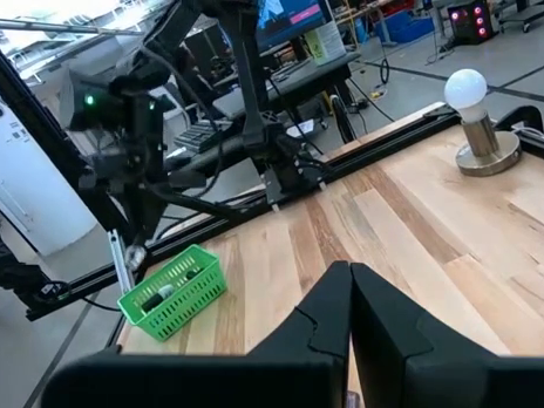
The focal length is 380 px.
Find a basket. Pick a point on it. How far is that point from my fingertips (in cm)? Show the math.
Where the fingertips would meet: at (350, 276), depth ≈ 10.9 cm
Basket: at (197, 291), depth ≈ 57.0 cm
Forward = object depth - fingertip depth = 57.0 - 10.9 = 46.1 cm
Right of the fingertips ≈ -18.5 cm
Down from the fingertips ≈ 10.1 cm
Total distance = sqrt(forward^2 + right^2 + down^2) = sqrt(46.1^2 + (-18.5)^2 + 10.1^2) = 50.7 cm
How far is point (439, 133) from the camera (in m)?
0.784
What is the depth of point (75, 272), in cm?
335.8
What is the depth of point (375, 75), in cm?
486.3
